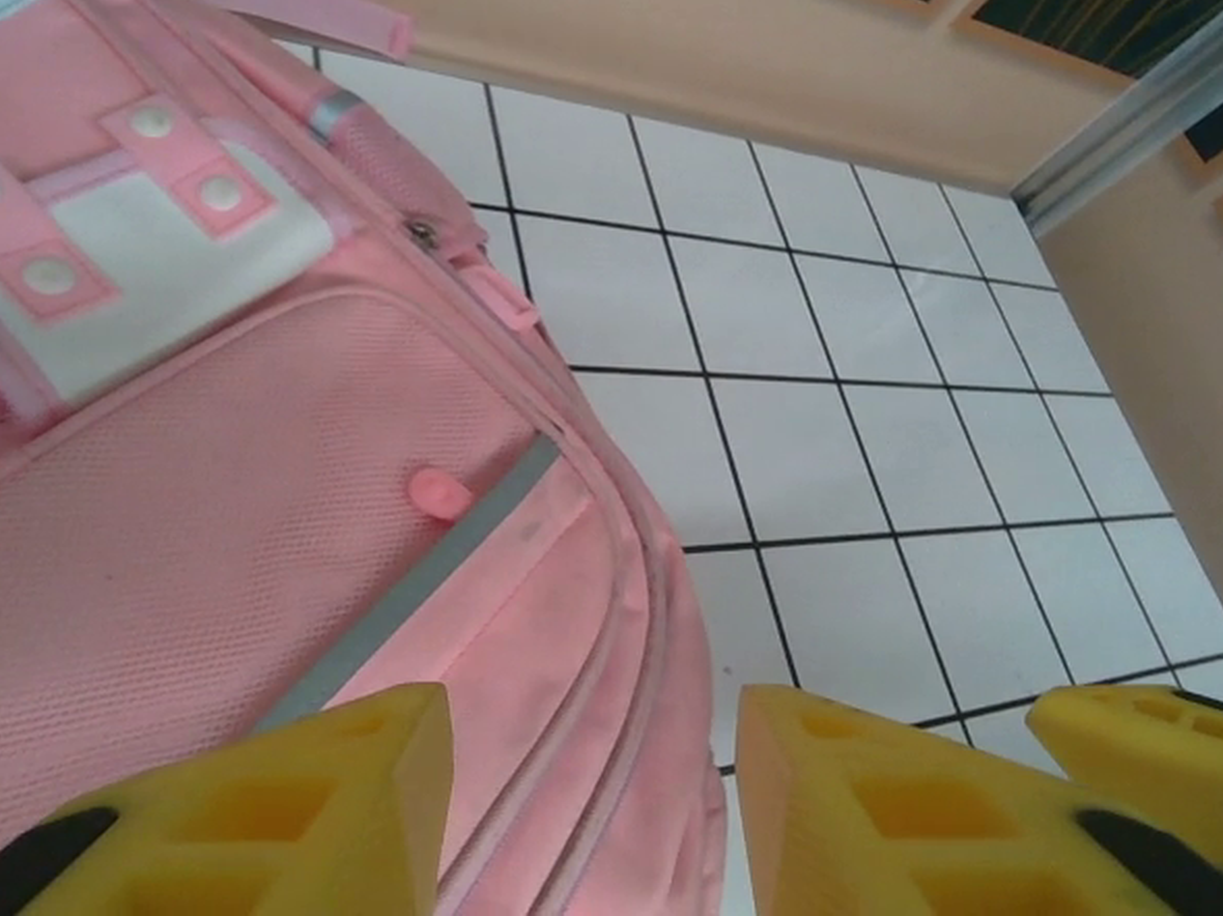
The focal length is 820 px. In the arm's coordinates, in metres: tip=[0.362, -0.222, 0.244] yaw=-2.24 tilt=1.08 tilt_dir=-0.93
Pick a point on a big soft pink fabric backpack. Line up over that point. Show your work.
Big soft pink fabric backpack: at (270, 465)
Going straight down, the gripper lands at: (350, 827)
Gap right in the picture: about -0.035 m
Gap up in the picture: about 0.090 m
Picture right, in the arm's axes = (cos(yaw), sin(yaw)) = (cos(-2.24), sin(-2.24)) = (-0.620, -0.784)
Picture up, in the arm's axes = (-sin(yaw), cos(yaw)) = (0.784, -0.620)
Move = gap right * picture right + gap up * picture up = -0.035 * (-0.620, -0.784) + 0.090 * (0.784, -0.620) = (0.092, -0.028) m
New position = tip + move = (0.362, -0.222) + (0.092, -0.028) = (0.454, -0.250) m
Distance to move = sqrt(0.092^2 + (-0.028)^2) = 0.096 m
Lined up before moving (within 0.02 m)? 0.096 >= 0.02, so no
